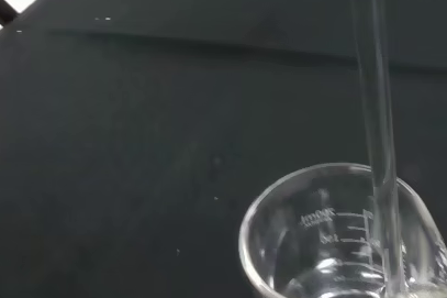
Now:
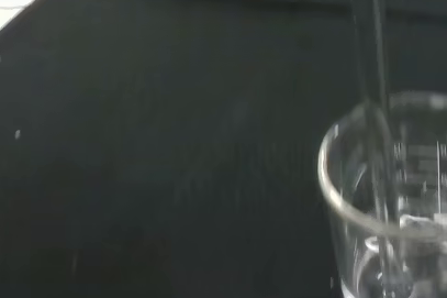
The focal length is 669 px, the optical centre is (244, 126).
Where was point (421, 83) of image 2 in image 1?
[362, 130]
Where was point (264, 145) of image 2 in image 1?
[207, 198]
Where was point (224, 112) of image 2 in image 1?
[168, 164]
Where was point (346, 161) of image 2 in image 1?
[272, 229]
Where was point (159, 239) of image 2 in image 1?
out of view
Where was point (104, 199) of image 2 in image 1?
[44, 259]
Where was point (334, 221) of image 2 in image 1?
[257, 296]
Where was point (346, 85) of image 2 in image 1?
[289, 133]
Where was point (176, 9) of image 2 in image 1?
[123, 55]
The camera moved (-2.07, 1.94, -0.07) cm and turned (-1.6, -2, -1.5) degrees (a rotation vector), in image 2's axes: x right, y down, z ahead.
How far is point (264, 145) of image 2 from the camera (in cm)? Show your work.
In image 1: (207, 198)
Lens distortion: small
With the camera's turn undone = (207, 198) rotated by (1.6, 2, 1.5) degrees = (229, 178)
Shift in x = 229 - 264 = -35 px
Pixels from centre = 229 - 244 = -15 px
Depth = (focal length * move right - pixels from centre * move ahead) / shift = (669 * (-2.07) - (-15) * (-0.07)) / (-35) = (-1384.83 - 1.05) / (-35) = -1385.88 / (-35) = 39.6 cm
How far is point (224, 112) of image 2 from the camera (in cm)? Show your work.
In image 1: (168, 164)
Lens distortion: small
With the camera's turn undone = (168, 164) rotated by (1.6, 2, 1.5) degrees = (191, 143)
Shift in x = 191 - 224 = -33 px
Pixels from centre = 191 - 244 = -53 px
Depth = (focal length * move right - pixels from centre * move ahead) / shift = (669 * (-2.07) - (-53) * (-0.07)) / (-33) = (-1384.83 - 3.71) / (-33) = -1388.54 / (-33) = 42.1 cm
